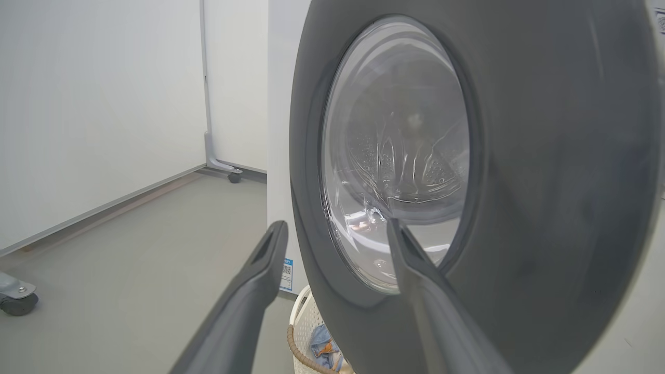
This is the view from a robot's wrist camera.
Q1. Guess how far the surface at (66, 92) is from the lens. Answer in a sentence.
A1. Its depth is about 26.4 inches.

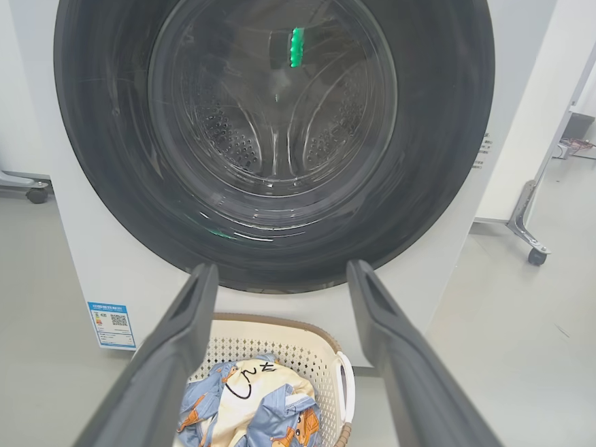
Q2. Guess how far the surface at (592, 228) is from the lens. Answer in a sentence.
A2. Its depth is about 55.3 inches.

